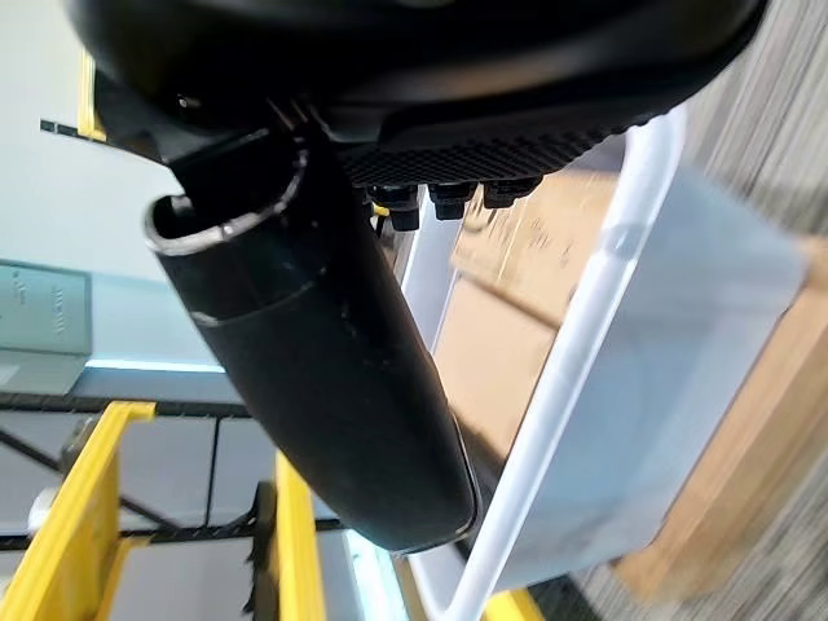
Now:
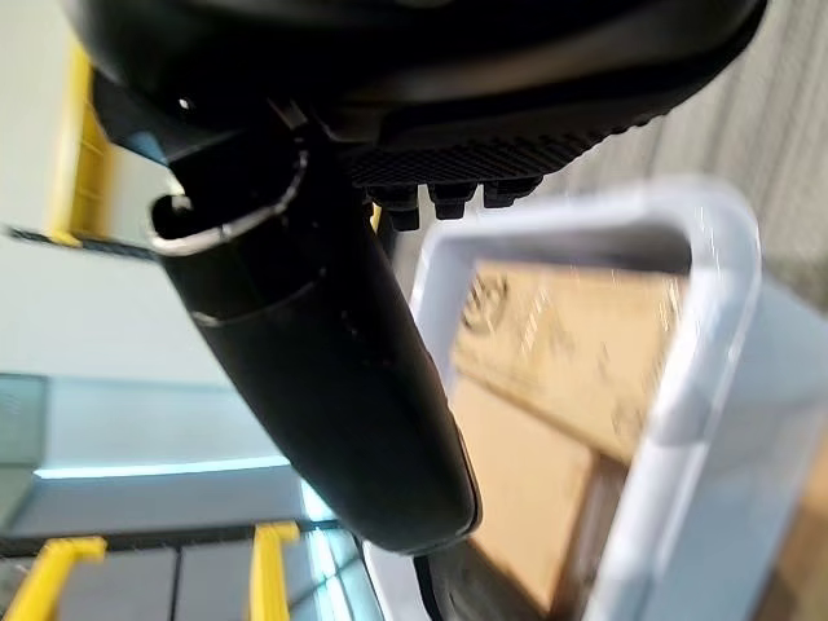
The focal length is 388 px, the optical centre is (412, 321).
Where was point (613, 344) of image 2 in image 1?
[578, 236]
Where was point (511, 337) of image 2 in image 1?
[499, 234]
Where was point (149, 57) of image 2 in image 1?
on the gripper
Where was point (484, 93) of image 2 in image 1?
on the gripper
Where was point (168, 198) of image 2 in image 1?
on the gripper
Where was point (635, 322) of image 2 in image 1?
[598, 215]
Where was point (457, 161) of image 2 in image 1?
on the gripper
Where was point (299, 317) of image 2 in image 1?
on the gripper
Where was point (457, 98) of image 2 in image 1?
on the gripper
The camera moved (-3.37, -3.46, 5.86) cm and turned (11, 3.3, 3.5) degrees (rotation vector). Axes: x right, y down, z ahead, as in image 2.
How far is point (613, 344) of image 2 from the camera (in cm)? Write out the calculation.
Match in image 1: (578, 236)
Lens distortion: small
With the camera's turn undone = (578, 236) rotated by (-11, -3.3, -3.5) degrees = (545, 304)
Parallax in x = 545 - 613 = -68 px
Pixels from centre = 545 - 412 = 133 px
Depth = (focal length · move right - pixels from centre · move ahead) / parallax = (388 · (-3.37) - 133 · 5.86) / (-68) = (-1307.56 - 779.38) / (-68) = -2086.94 / (-68) = 30.7 cm
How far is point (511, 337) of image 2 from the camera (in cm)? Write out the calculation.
Match in image 1: (499, 234)
Lens distortion: small
With the camera's turn undone = (499, 234) rotated by (-11, -3.3, -3.5) degrees = (471, 306)
Parallax in x = 471 - 511 = -40 px
Pixels from centre = 471 - 412 = 59 px
Depth = (focal length · move right - pixels from centre · move ahead) / parallax = (388 · (-3.37) - 59 · 5.86) / (-40) = (-1307.56 - 345.74) / (-40) = -1653.3 / (-40) = 41.3 cm
